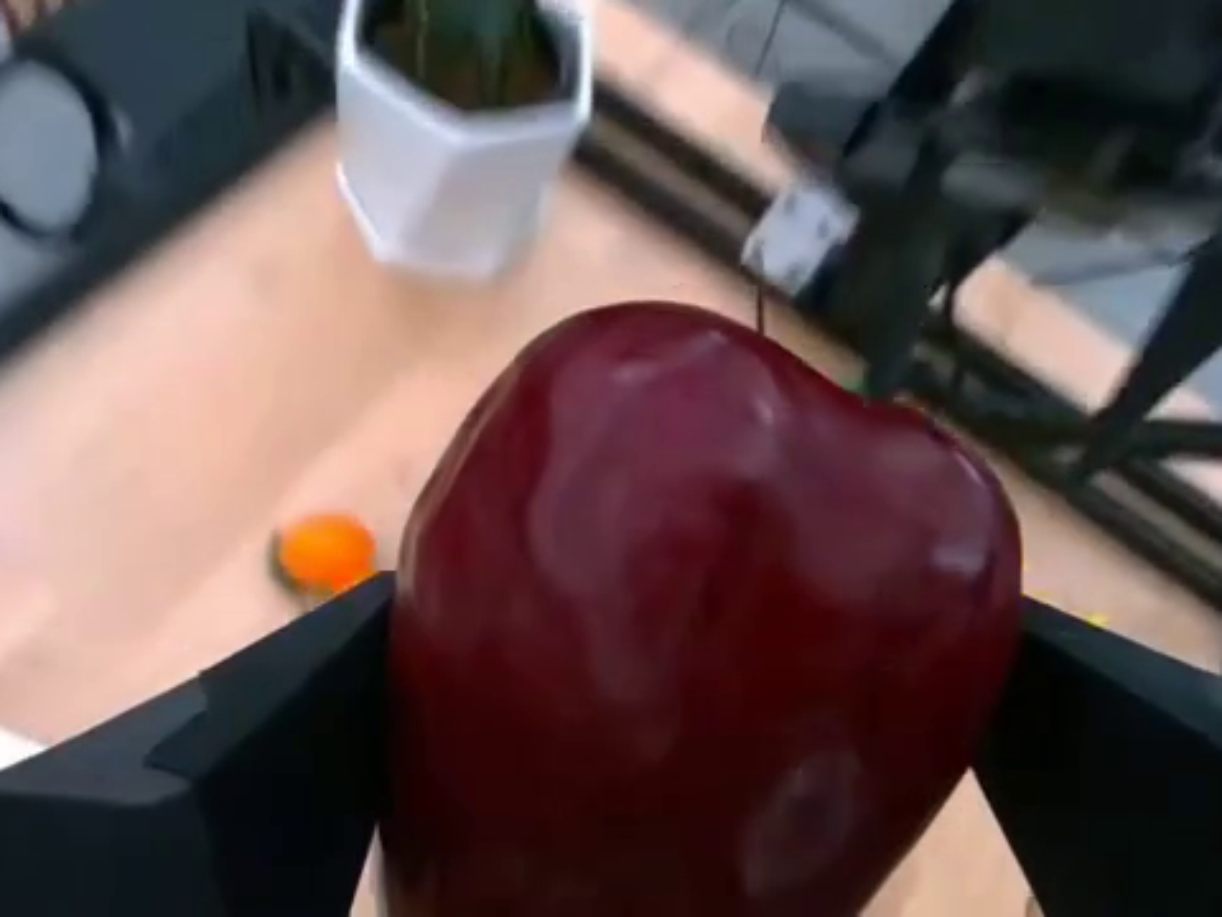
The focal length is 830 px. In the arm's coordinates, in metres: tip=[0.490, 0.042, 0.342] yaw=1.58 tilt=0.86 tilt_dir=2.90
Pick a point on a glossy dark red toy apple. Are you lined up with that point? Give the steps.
Glossy dark red toy apple: at (703, 638)
Where the gripper would land if lowered vertically: (680, 609)
Offset right in the picture ≈ -0.011 m (measured in the arm's xy plane; from this camera angle, the point appears right of the landing spot)
Offset up in the picture ≈ -0.014 m
Picture right, in the arm's axes = (cos(yaw), sin(yaw)) = (cos(1.58), sin(1.58)) = (-0.009, 1.000)
Picture up, in the arm's axes = (-sin(yaw), cos(yaw)) = (-1.000, -0.009)
Move = offset right * picture right + offset up * picture up = -0.011 * (-0.009, 1.000) + (-0.014) * (-1.000, -0.009) = (0.014, -0.011) m
Goal = tip + move = (0.490, 0.042) + (0.014, -0.011) = (0.504, 0.031) m
Distance to move = sqrt(0.014^2 + (-0.011)^2) = 0.018 m
Lined up (within 0.02 m)? 0.018 < 0.02, so yes
